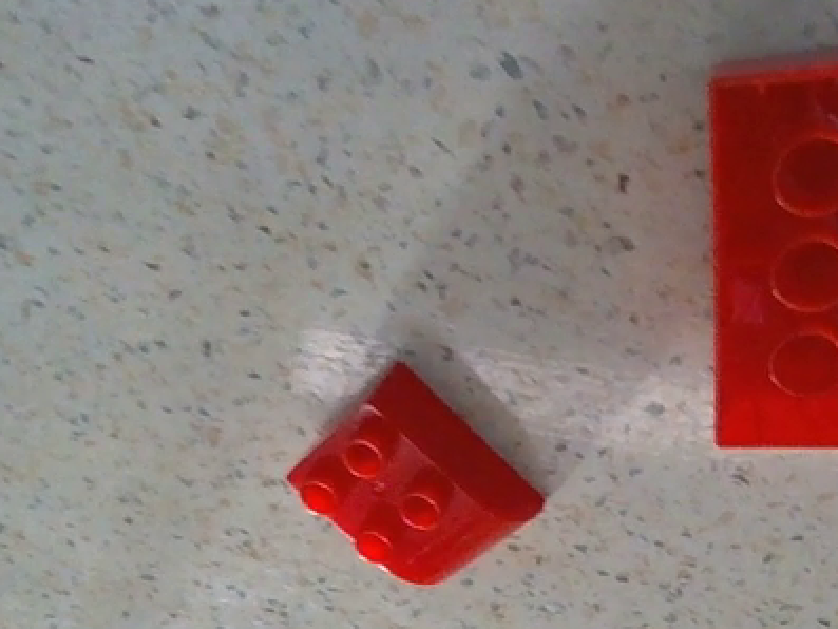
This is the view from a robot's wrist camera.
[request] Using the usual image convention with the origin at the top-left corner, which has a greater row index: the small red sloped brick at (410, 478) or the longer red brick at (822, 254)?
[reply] The small red sloped brick.
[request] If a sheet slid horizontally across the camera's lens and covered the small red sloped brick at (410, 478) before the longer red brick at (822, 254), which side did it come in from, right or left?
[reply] Left.
